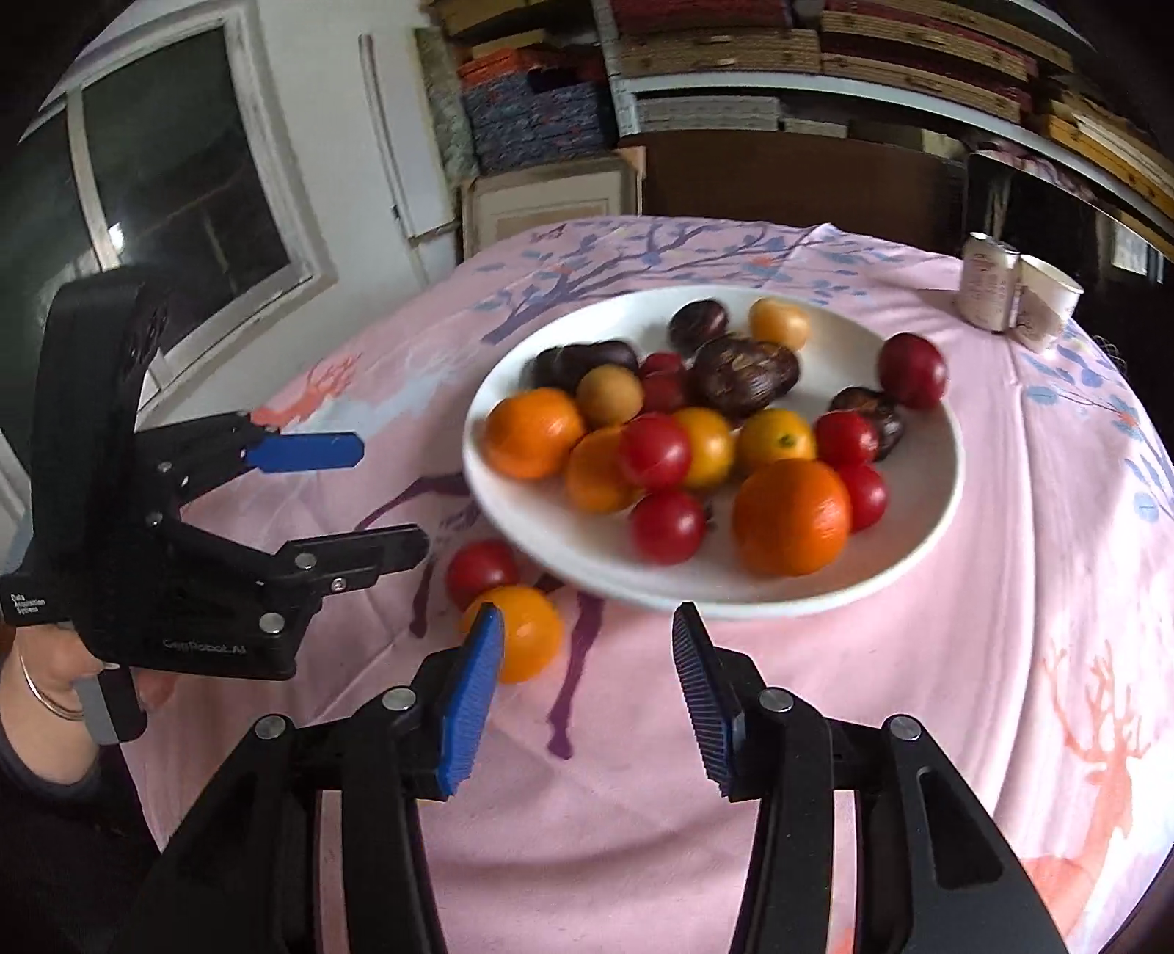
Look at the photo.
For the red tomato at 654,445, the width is 2.6 cm.
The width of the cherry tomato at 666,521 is 2.8 cm.
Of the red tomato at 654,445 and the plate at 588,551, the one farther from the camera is the plate.
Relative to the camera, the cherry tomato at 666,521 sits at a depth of 16.4 cm.
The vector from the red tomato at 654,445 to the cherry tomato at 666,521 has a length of 2.8 cm.
